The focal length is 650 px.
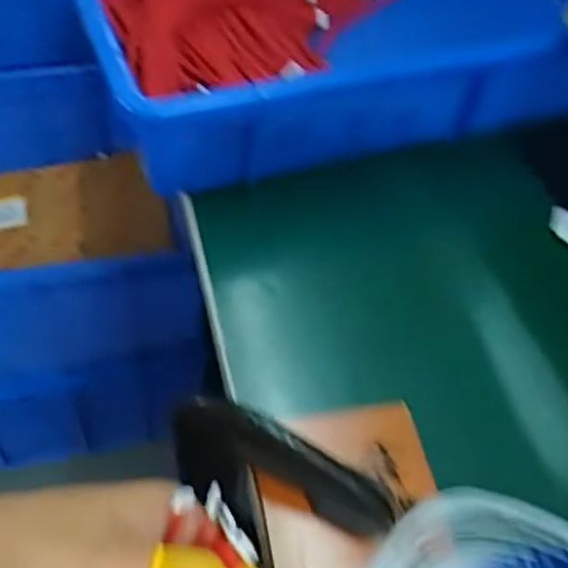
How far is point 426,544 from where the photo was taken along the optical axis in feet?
0.866

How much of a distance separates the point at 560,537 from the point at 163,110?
0.854 feet

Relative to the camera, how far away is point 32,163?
3.111 ft

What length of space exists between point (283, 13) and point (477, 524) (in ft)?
1.192

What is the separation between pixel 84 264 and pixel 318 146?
40.4 centimetres

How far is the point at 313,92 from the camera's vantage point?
348 mm

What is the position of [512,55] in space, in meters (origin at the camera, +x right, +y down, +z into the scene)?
(0.131, -0.132, 0.380)

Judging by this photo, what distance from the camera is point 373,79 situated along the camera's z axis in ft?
1.163

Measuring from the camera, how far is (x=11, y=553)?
226 mm

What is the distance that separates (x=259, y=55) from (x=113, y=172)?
53.1 cm

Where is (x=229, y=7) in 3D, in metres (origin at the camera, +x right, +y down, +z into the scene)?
(-0.037, -0.185, 0.430)

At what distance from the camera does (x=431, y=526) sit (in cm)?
26.9

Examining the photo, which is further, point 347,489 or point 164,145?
point 164,145

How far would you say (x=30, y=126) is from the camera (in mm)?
926

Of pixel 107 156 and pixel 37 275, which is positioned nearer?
pixel 37 275

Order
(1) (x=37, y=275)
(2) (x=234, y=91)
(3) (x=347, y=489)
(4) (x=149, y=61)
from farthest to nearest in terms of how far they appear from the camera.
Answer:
(1) (x=37, y=275) → (4) (x=149, y=61) → (2) (x=234, y=91) → (3) (x=347, y=489)

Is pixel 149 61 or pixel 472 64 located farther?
pixel 149 61

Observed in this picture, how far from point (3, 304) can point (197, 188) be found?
0.439 meters

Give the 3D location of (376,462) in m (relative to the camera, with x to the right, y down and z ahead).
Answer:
(0.039, 0.077, 0.289)

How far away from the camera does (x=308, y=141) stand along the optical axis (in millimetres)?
387

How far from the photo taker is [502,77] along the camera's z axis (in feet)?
1.312

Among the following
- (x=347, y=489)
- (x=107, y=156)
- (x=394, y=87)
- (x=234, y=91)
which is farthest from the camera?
(x=107, y=156)

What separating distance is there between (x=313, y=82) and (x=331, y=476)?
199 millimetres
